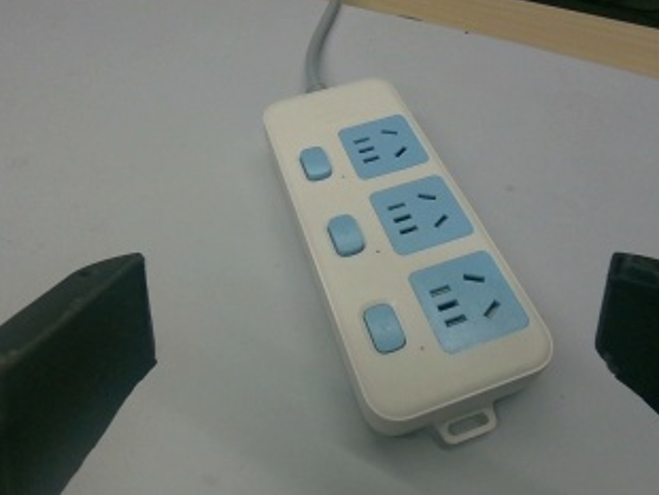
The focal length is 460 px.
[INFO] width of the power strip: 7.1 cm
